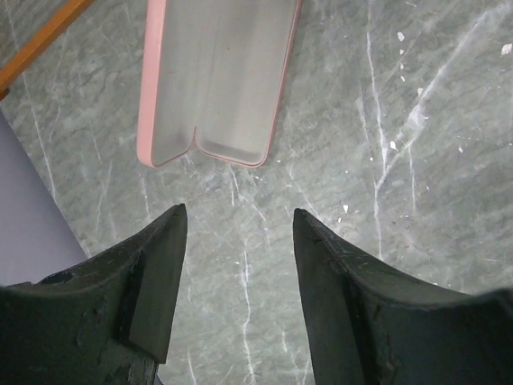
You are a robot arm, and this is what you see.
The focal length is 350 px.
Q: Whether the case is to the gripper's right.
A: nope
Q: Work out how far the case is from the camera's viewpoint. (Unit: inches) Roughly is fine.
A: It's about 12 inches away.
